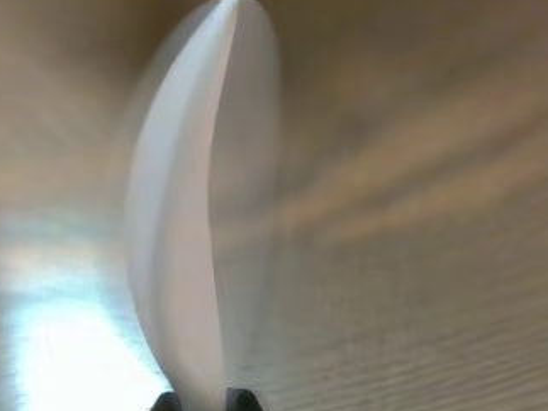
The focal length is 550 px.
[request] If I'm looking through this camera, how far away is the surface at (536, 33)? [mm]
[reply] Roughly 186 mm.
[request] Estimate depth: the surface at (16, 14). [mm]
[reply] Roughly 154 mm.
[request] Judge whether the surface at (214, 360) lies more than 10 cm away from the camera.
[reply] Yes.
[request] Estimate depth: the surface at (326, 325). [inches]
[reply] Roughly 7.4 in.
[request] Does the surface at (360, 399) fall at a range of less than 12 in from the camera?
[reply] Yes.
